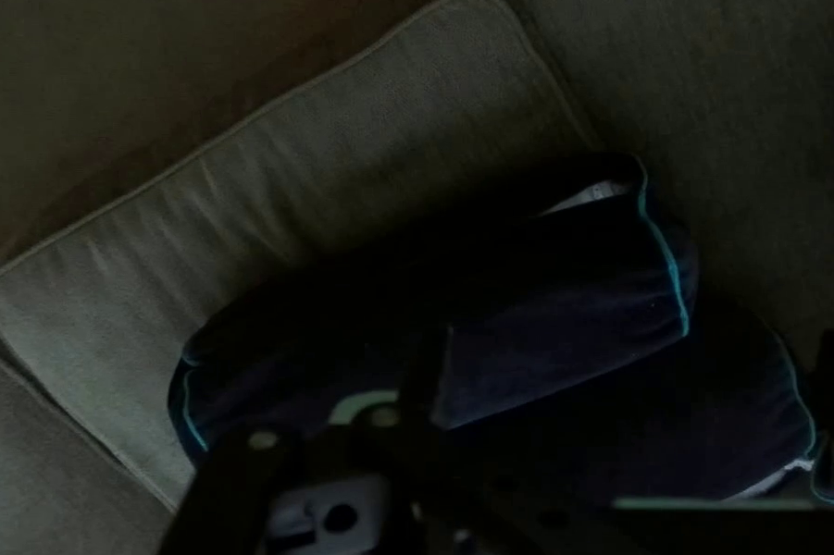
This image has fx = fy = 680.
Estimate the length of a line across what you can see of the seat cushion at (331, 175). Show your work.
Physical size ≈ 56.3 cm
Edge pixels: (62, 406), (516, 18)
Size in the image = sqrt((516 - 62)^2 + (406 - 18)^2) = 597 px
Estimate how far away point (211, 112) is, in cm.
62.8
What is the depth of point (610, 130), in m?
0.601
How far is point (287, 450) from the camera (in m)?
0.105
